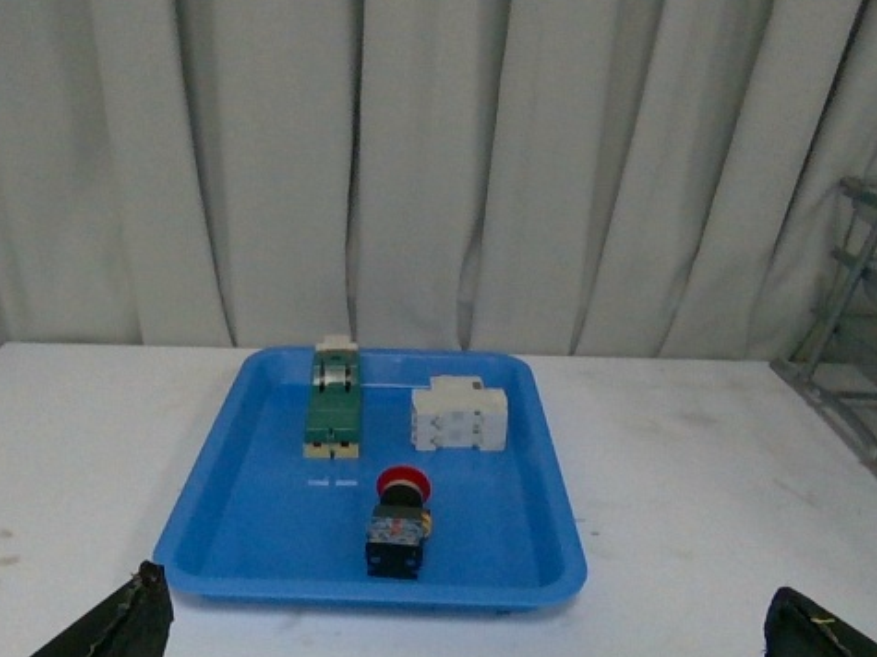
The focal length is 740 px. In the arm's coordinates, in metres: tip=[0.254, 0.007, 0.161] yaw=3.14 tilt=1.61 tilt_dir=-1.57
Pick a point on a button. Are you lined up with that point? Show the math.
Button: pixel (399, 519)
Spot straight below the gripper: below the picture
Offset right in the picture ≈ 0.004 m
Offset up in the picture ≈ 0.317 m
Picture right, in the arm's axes = (cos(yaw), sin(yaw)) = (cos(3.14), sin(3.14)) = (-1.000, 0.002)
Picture up, in the arm's axes = (-sin(yaw), cos(yaw)) = (-0.002, -1.000)
Move = offset right * picture right + offset up * picture up = 0.004 * (-1.000, 0.002) + 0.317 * (-0.002, -1.000) = (-0.005, -0.317) m
New position = tip + move = (0.254, 0.007) + (-0.005, -0.317) = (0.249, -0.310) m
Distance to move = sqrt((-0.005)^2 + (-0.317)^2) = 0.317 m
Lined up (within 0.02 m)? 0.317 >= 0.02, so no
